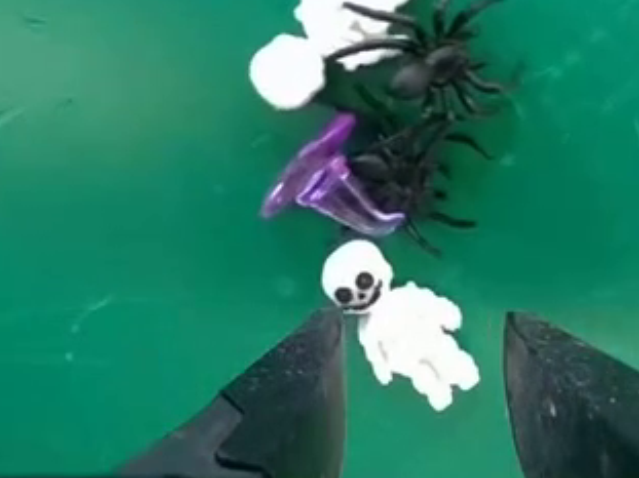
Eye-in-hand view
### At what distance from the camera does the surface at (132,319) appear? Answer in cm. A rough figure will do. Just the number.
14

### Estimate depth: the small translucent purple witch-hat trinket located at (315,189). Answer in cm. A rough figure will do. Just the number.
12

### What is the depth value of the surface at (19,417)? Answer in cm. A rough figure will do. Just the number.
15

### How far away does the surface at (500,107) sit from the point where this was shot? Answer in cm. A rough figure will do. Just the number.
12

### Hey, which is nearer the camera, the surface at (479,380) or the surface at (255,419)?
surface at (255,419)

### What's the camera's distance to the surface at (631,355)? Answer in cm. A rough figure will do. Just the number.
13

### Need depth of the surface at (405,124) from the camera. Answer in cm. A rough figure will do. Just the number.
12

